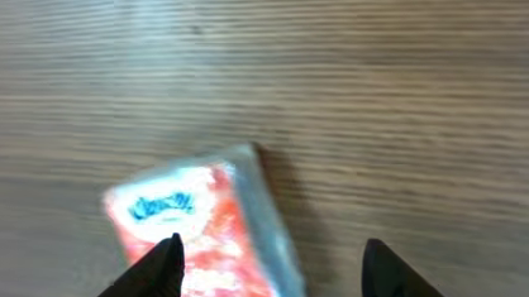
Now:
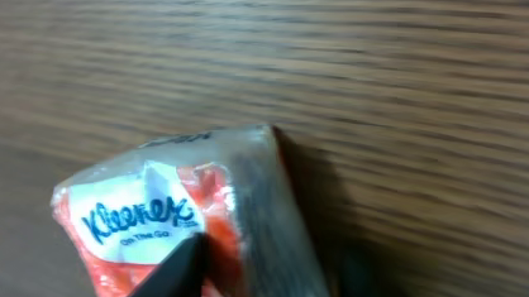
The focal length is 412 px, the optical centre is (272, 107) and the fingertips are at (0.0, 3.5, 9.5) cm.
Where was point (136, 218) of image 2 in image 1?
[164, 205]
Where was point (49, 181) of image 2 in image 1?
[72, 202]
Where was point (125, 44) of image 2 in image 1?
[139, 98]
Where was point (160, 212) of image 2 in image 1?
[180, 202]
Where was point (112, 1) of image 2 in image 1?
[129, 71]
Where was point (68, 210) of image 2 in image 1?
[117, 204]
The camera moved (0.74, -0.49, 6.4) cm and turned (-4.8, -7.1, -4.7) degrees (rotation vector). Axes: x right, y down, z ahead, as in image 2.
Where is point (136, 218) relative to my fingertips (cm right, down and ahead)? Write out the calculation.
In image 1: (164, 205)
Lens distortion: small
Without the rotation = (164, 205) rotated by (4.8, 7.1, 4.7) degrees = (212, 160)
Parallax in x = 212 - 136 = 76 px
Pixels from centre = 212 - 272 = -60 px
Depth = (focal length × move right - pixels from centre × move ahead) / parallax = (412 × 0.74 - (-60) × 6.4) / 76 = (304.88 - (-384)) / 76 = 688.88 / 76 = 9.1 cm
Right of the camera = (x - centre x) × depth / focal length = (136 - 272) × 9.1 / 412 = -3.0 cm
Down from the camera = (y - centre y) × depth / focal length = (218 - 107) × 9.1 / 412 = 2.5 cm
Offset = (right, down, depth) - fingertips = (-3.0, 2.5, 9.1) - (0.0, 3.5, 9.5) = (-3.0, -1.0, -0.4) cm
Between the fingers? maybe
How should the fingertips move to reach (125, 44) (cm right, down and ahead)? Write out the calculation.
In image 1: (139, 98)
Lens distortion: small
Without the rotation = (139, 98) rotated by (4.8, 7.1, 4.7) degrees = (195, 56)
Parallax in x = 195 - 125 = 70 px
Pixels from centre = 195 - 272 = -77 px
Depth = (focal length × move right - pixels from centre × move ahead) / parallax = (412 × 0.74 - (-77) × 6.4) / 70 = (304.88 - (-492.8)) / 70 = 797.68 / 70 = 11.4 cm
Right of the camera = (x - centre x) × depth / focal length = (125 - 272) × 11.4 / 412 = -4.1 cm
Down from the camera = (y - centre y) × depth / focal length = (44 - 107) × 11.4 / 412 = -1.7 cm
Offset = (right, down, depth) - fingertips = (-4.1, -1.7, 11.4) - (0.0, 3.5, 9.5) = (-4.1, -5.2, 1.9) cm
Between the fingers? no
